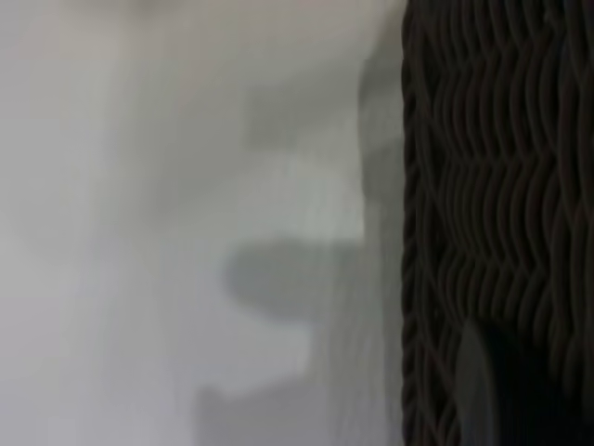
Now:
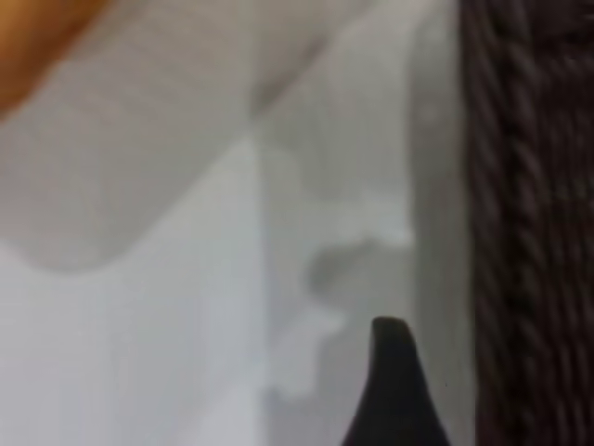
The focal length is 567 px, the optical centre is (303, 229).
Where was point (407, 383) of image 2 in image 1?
on the gripper
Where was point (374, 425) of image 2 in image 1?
on the gripper
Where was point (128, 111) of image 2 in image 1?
out of view
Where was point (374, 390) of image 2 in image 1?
on the gripper
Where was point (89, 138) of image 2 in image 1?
out of view
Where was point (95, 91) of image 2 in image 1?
out of view
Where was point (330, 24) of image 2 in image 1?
out of view
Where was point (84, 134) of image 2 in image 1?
out of view
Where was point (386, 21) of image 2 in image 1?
out of view
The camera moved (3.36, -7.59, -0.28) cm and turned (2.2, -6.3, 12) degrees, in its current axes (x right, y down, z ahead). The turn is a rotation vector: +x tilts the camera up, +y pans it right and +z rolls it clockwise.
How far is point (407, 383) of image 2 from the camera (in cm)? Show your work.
Match in image 1: it moves with the camera, so can't triangulate
Estimated depth: about 9.8 cm
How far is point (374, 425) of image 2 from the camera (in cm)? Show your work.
Match in image 1: it moves with the camera, so can't triangulate
Estimated depth: about 8.5 cm
